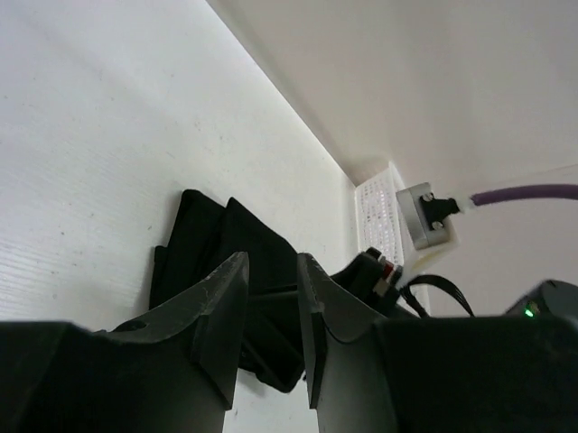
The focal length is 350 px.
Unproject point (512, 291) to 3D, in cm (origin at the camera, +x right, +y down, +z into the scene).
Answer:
(53.1, 16.2, 80.4)

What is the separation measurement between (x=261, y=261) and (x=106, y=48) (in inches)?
10.87

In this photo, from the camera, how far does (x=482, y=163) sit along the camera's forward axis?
0.84m

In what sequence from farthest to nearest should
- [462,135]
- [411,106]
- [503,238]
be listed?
[503,238]
[462,135]
[411,106]

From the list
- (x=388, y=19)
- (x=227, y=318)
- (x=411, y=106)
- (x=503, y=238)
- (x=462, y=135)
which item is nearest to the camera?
(x=227, y=318)

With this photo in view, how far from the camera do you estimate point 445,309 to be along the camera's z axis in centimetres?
86.6

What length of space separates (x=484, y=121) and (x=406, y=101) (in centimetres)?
17.9

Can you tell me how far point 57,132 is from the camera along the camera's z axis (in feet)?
0.88

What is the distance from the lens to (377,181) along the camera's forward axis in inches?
33.93

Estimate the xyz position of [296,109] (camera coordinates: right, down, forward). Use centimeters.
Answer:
(2.8, -22.0, 68.9)

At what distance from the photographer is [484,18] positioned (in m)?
0.53

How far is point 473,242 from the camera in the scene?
893mm

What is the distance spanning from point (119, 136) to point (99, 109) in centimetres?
2.7

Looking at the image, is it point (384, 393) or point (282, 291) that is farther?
point (282, 291)

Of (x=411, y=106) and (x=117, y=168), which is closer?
(x=117, y=168)

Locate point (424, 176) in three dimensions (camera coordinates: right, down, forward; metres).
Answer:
(0.365, -0.116, 0.897)

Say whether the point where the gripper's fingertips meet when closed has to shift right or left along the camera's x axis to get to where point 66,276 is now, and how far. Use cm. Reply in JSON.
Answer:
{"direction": "left", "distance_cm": 15.0}

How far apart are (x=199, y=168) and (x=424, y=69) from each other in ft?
1.49

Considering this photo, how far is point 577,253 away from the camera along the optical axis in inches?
30.17

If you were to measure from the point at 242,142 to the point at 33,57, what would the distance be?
262 millimetres

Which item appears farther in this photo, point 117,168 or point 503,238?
point 503,238

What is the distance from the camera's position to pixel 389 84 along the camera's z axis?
0.65 metres

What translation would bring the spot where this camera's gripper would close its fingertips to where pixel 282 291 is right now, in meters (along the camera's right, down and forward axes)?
(0.005, 0.038, 0.124)

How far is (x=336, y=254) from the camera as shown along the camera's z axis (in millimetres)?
693

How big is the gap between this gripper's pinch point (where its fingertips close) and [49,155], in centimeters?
21.2

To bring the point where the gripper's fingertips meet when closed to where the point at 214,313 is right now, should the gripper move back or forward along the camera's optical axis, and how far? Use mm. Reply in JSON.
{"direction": "back", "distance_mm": 65}

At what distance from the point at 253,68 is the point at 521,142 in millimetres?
615
